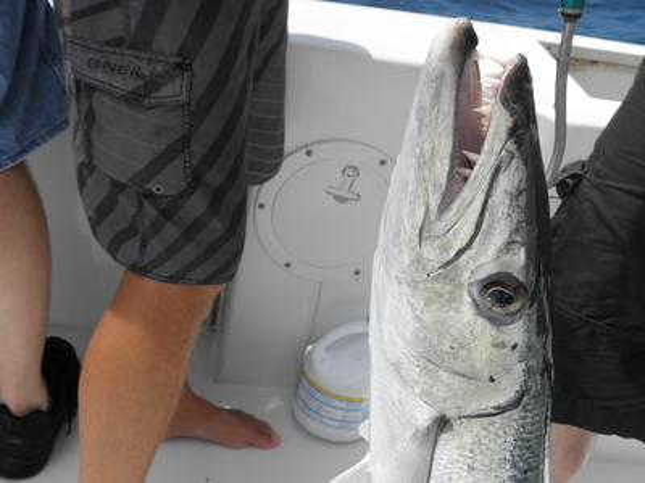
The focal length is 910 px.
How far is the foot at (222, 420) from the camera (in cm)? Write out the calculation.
Edge pixels: (177, 406), (278, 444)
True size: about 17.9 cm
Size in pixels = sqrt((278 - 177)^2 + (444 - 406)^2) = 108 px
Depth = focal length * true size / size in pixels = 910 * 17.9 / 108 = 150.8 cm
